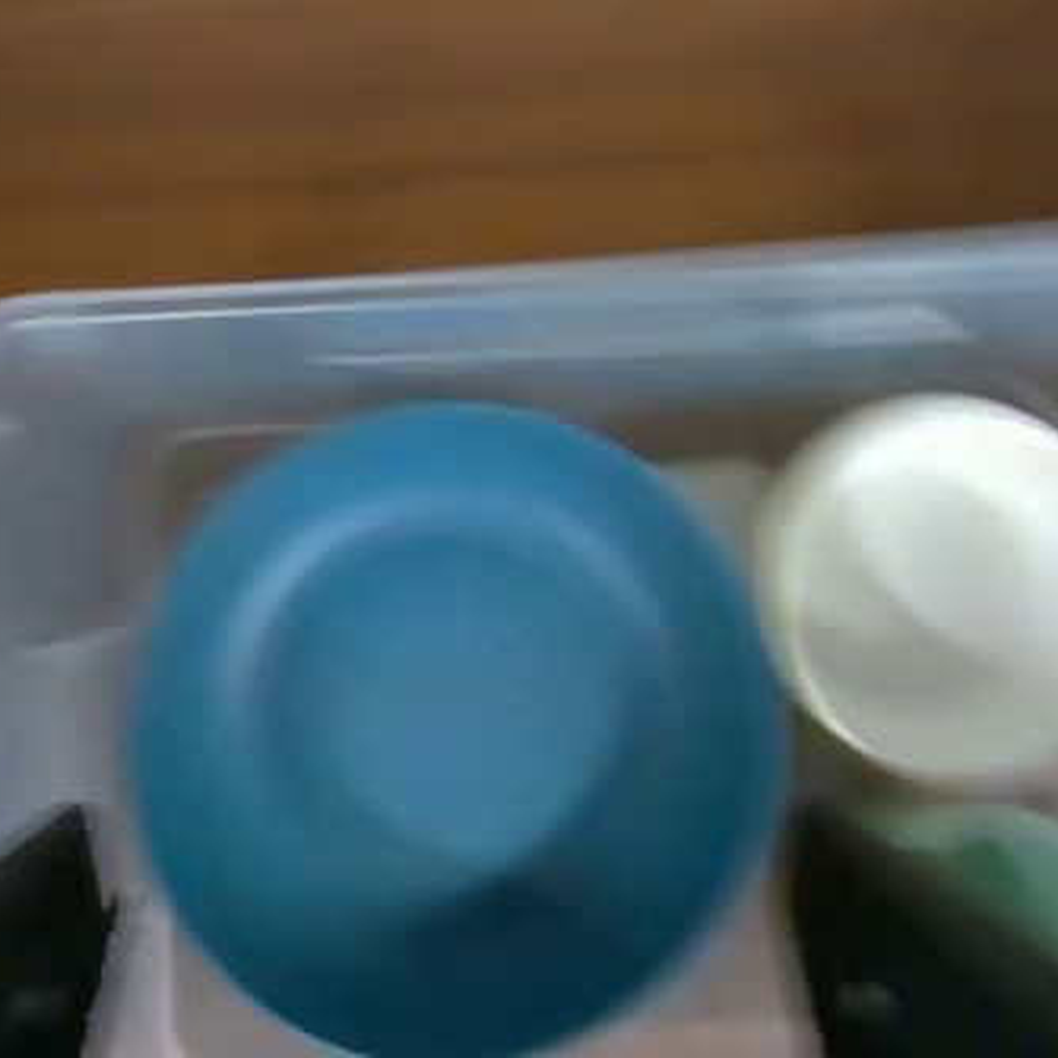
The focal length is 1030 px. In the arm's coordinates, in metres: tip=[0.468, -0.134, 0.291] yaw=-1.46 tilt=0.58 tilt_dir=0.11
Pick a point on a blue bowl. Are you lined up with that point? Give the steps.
Blue bowl: at (460, 739)
Where the gripper would land: (452, 679)
Offset right in the image ≈ 0.004 m
Offset up in the image ≈ -0.022 m
Image right, in the arm's axes = (cos(yaw), sin(yaw)) = (cos(-1.46), sin(-1.46)) = (0.111, -0.994)
Image up, in the arm's axes = (-sin(yaw), cos(yaw)) = (0.994, 0.111)
Move = offset right · image right + offset up · image up = 0.004 · (0.111, -0.994) + (-0.022) · (0.994, 0.111) = (-0.021, -0.006) m
Goal = tip + move = (0.468, -0.134) + (-0.021, -0.006) = (0.447, -0.140) m
Distance to move = √((-0.021)² + (-0.006)²) = 0.022 m
Lined up (within 0.02 m)? 0.022 ≥ 0.02, so no
